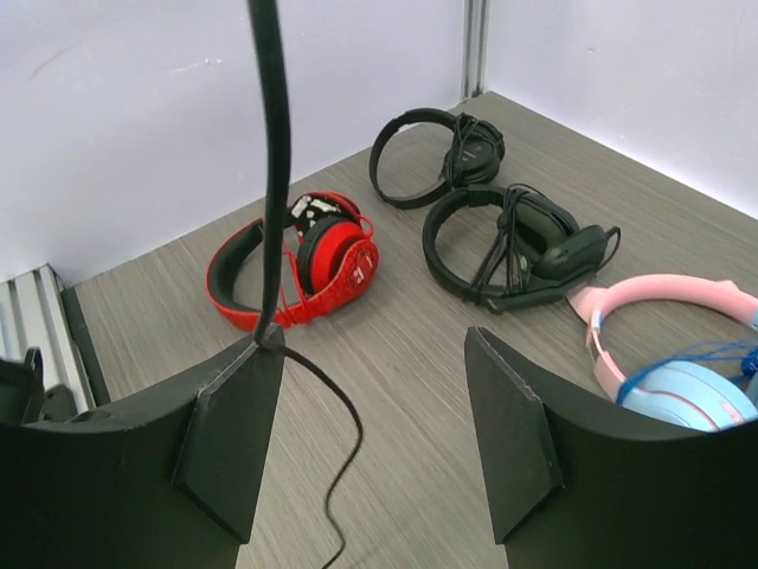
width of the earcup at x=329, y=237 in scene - 4.5 centimetres
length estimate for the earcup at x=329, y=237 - 7.6 centimetres
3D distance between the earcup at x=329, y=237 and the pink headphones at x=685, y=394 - 32.7 centimetres
